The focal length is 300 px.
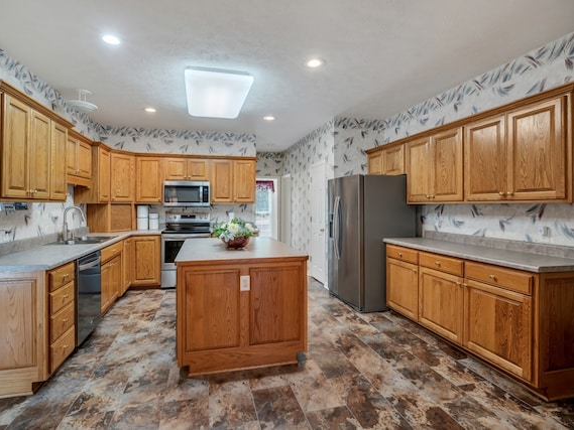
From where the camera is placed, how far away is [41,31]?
7.54 ft

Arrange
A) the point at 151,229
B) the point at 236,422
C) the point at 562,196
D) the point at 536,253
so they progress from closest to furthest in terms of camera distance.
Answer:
1. the point at 236,422
2. the point at 562,196
3. the point at 536,253
4. the point at 151,229

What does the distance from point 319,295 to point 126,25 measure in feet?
12.8

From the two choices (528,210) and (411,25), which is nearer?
(411,25)

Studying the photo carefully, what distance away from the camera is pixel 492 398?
7.05 feet

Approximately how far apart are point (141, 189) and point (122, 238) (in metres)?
1.09

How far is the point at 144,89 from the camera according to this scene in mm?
3431

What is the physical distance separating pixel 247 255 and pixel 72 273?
59.1 inches

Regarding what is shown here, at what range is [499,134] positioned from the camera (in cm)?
270

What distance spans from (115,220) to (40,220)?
162 cm

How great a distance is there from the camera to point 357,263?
151 inches

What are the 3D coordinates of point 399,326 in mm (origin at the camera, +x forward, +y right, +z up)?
(3413, 1236, -1233)

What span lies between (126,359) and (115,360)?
0.09m

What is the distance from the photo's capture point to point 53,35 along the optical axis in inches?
92.4

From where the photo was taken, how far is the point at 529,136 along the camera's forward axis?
8.14ft

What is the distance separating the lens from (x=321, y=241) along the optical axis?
526 cm

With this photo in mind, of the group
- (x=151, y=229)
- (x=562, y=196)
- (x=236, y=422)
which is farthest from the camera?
(x=151, y=229)

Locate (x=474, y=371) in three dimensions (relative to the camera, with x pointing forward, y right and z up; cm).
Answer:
(250, 149, -125)

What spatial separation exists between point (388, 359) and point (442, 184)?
188 cm

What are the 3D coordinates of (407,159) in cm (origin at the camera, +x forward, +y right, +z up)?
(384, 148, 69)

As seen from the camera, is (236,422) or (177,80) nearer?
(236,422)

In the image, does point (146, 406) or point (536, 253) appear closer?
point (146, 406)

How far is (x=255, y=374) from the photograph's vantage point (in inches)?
94.4
